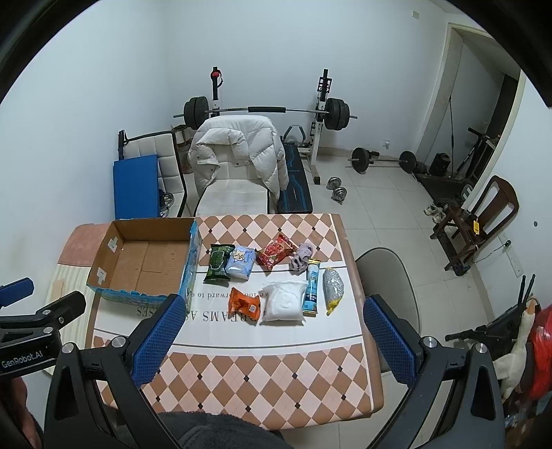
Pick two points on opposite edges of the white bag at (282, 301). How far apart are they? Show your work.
Real size ≈ 10.0 cm
Edges: (282, 281), (283, 320)
Size in pixels = √((283 − 282)² + (320 − 281)²) = 39 px
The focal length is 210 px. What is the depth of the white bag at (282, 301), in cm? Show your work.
Depth = focal length × real size ÷ size in pixels = 210 × 10.0 ÷ 39 = 53.8 cm
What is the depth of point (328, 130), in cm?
214.7
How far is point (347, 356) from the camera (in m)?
0.47
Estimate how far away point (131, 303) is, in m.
0.51
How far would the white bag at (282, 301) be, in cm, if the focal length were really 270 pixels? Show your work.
Depth = focal length × real size ÷ size in pixels = 270 × 10.0 ÷ 39 = 69.2 cm
